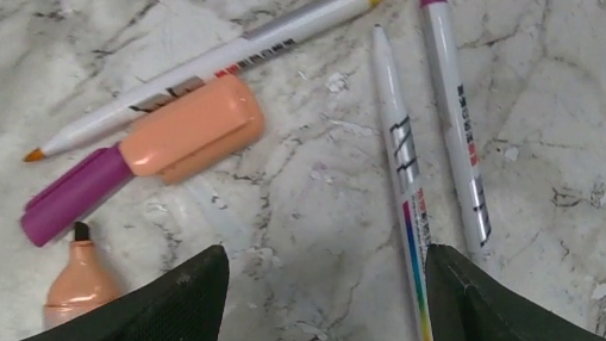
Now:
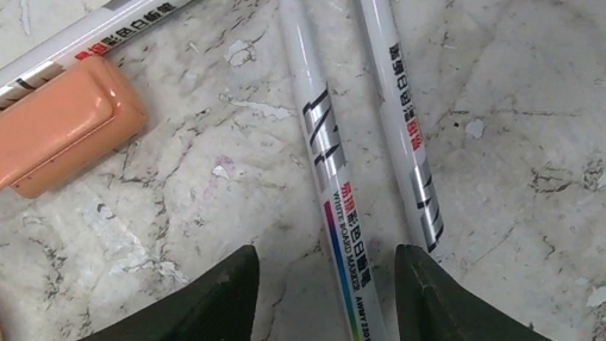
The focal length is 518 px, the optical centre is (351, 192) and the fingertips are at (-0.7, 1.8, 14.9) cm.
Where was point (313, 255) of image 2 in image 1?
[386, 247]
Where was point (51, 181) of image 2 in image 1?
[185, 173]
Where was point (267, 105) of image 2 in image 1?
[356, 125]
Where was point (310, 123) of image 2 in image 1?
[395, 140]
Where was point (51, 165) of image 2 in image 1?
[192, 158]
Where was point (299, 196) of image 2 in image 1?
[377, 199]
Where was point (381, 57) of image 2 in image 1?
[451, 93]
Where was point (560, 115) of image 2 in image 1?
[573, 147]
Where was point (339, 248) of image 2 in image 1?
[414, 240]
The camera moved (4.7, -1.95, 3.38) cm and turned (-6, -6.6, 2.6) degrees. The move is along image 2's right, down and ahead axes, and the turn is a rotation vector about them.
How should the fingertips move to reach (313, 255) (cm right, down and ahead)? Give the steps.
Match in image 1: (386, 247)
Lens distortion: small
Without the rotation = (386, 247) rotated by (6, 6.6, -2.6) degrees = (448, 190)
Disparity in x = 448 - 313 = 135 px
Pixels from centre = 448 - 351 = 97 px
Depth = (focal length * move right - pixels from centre * move ahead) / disparity = (518 * 4.7 - 97 * 3.38) / 135 = (2434.6 - 327.86) / 135 = 2106.74 / 135 = 15.6 cm
Right of the camera = (x - centre x) * depth / focal length = (313 - 351) * 15.6 / 518 = -1.1 cm
Down from the camera = (y - centre y) * depth / focal length = (255 - 192) * 15.6 / 518 = 1.9 cm
From the fingertips = (right, down, depth) - fingertips = (-1.1, 1.9, 15.6) - (-0.7, 1.8, 14.9) = (-0.4, 0.1, 0.7) cm
Would closing now pinch that exact spot? yes
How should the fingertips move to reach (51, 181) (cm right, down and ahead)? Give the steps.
Match in image 1: (185, 173)
Lens distortion: small
Without the rotation = (185, 173) rotated by (6, 6.6, -2.6) degrees = (246, 126)
Disparity in x = 246 - 51 = 195 px
Pixels from centre = 246 - 351 = -105 px
Depth = (focal length * move right - pixels from centre * move ahead) / disparity = (518 * 4.7 - (-105) * 3.38) / 195 = (2434.6 - (-354.9)) / 195 = 2789.5 / 195 = 14.3 cm
Right of the camera = (x - centre x) * depth / focal length = (51 - 351) * 14.3 / 518 = -8.3 cm
Down from the camera = (y - centre y) * depth / focal length = (181 - 192) * 14.3 / 518 = -0.3 cm
From the fingertips = (right, down, depth) - fingertips = (-8.3, -0.3, 14.3) - (-0.7, 1.8, 14.9) = (-7.6, -2.1, -0.6) cm
Would closing now pinch that exact spot? no
